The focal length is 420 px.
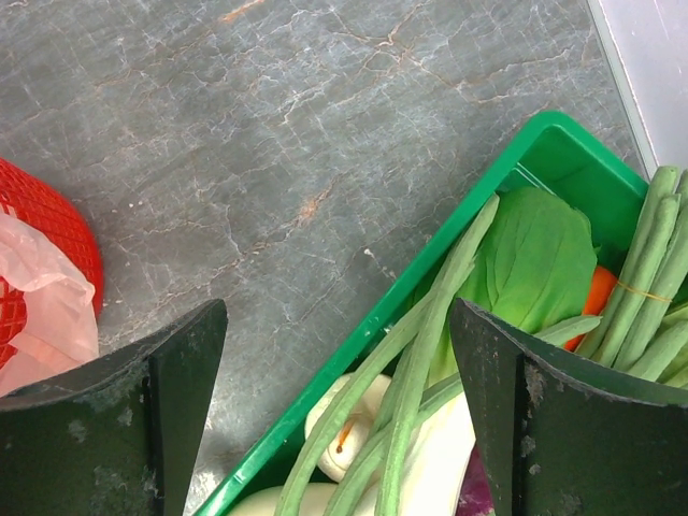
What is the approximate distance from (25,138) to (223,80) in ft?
0.518

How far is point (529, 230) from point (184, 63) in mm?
283

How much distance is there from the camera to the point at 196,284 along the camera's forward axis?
0.316 metres

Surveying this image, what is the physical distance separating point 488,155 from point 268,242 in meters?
0.186

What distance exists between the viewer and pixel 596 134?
1.099ft

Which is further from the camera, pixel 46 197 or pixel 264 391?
pixel 264 391

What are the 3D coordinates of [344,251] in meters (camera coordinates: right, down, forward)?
(0.002, -0.006, 0.322)

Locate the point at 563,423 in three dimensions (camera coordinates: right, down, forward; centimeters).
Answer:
(4.0, 3.0, 7.6)

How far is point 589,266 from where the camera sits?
0.247 m

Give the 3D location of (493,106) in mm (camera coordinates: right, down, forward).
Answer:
(121, -121, 334)

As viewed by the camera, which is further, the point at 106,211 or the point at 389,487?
the point at 106,211

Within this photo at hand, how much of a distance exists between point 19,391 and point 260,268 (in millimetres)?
243

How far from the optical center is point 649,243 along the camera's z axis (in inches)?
9.74

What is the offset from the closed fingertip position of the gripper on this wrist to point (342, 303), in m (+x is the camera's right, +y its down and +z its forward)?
(0.002, 0.016, 0.170)

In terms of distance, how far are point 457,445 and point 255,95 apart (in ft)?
0.927

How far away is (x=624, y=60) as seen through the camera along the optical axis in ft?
1.189

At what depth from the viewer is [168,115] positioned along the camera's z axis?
0.324m

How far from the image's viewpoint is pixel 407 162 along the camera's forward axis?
32.8 cm

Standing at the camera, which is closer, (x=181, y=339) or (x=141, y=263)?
(x=181, y=339)

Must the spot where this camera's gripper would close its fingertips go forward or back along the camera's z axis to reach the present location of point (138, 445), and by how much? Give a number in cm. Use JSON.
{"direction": "back", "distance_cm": 6.3}

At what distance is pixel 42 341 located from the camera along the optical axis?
0.180m

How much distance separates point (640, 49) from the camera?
0.362 metres

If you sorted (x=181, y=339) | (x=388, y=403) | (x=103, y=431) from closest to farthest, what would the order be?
(x=103, y=431) < (x=181, y=339) < (x=388, y=403)

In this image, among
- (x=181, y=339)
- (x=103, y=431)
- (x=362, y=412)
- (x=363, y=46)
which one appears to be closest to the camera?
(x=103, y=431)

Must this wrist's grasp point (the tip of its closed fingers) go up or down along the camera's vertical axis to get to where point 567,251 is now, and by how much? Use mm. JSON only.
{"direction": "up", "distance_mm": 23}

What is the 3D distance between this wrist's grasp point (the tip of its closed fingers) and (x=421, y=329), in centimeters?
8.9

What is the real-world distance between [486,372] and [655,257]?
0.197 metres
